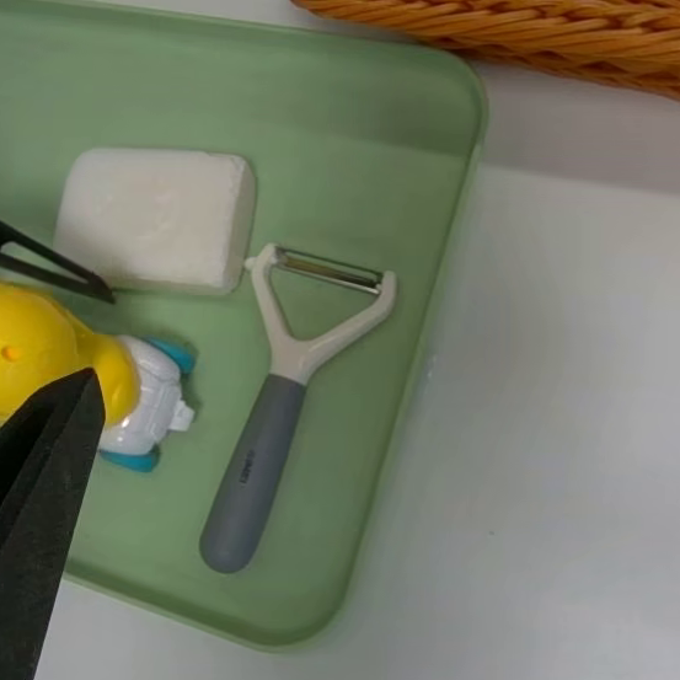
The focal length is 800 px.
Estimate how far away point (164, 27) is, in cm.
38.9
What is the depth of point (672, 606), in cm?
30.4
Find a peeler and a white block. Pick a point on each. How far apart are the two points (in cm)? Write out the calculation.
Peeler: at (244, 501), depth ≈ 32.7 cm
White block: at (156, 203), depth ≈ 34.9 cm
Gap in the image plane ≈ 13.4 cm
Depth gap = 34.9 − 32.7 = 2.2 cm
Total distance = √(gap in the image plane² + depth gap²) = √(13.4² + 2.2²) = 13.6 cm
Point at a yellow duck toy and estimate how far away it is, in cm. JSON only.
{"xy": [3, 341], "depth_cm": 26.0}
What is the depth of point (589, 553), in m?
0.314
